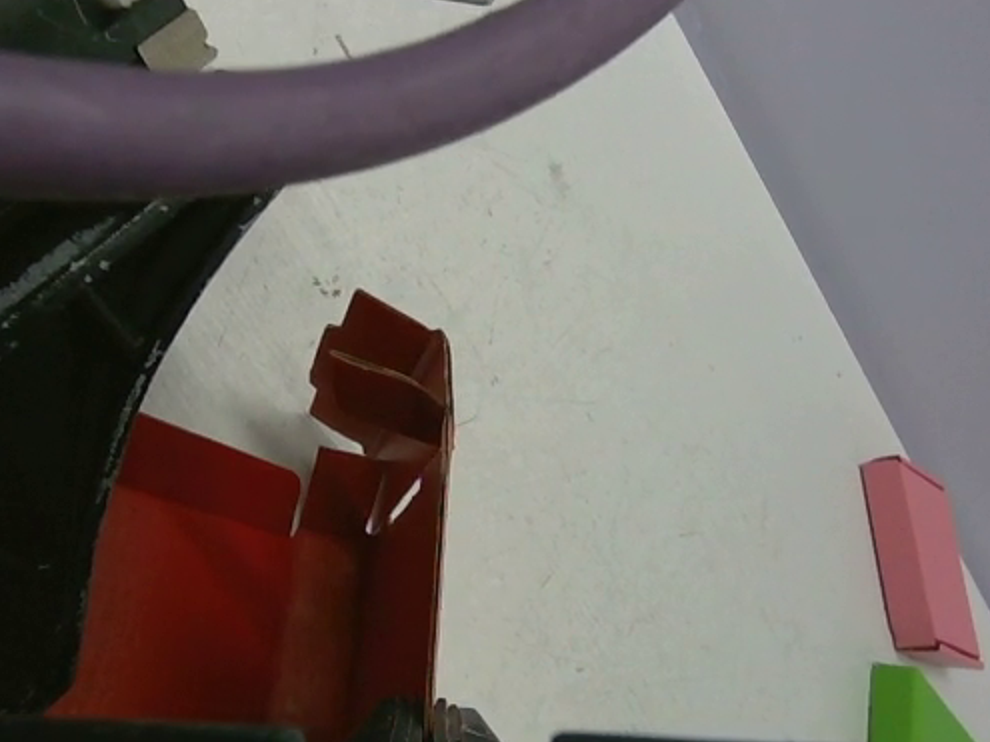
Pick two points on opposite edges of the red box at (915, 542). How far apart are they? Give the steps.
Actual size ≈ 13.3 cm
Opposite edges: (898, 457), (939, 663)
Size in pixels = sqrt((939 - 898)^2 + (663 - 457)^2) = 210 px
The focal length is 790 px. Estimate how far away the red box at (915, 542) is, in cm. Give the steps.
Depth = focal length * actual size / size in pixels = 790 * 13.3 / 210 = 50.0 cm
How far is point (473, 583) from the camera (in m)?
0.27
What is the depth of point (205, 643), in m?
0.20
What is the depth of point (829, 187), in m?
0.60
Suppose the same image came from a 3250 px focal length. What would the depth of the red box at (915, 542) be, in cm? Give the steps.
Depth = focal length * actual size / size in pixels = 3250 * 13.3 / 210 = 205.8 cm
